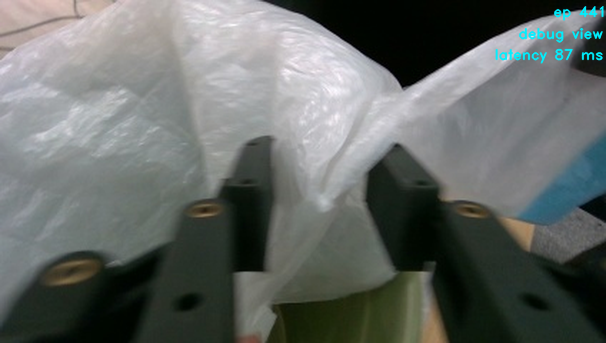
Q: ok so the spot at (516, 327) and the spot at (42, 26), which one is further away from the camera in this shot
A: The spot at (42, 26).
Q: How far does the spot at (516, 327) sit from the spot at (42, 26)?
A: About 231.0 cm.
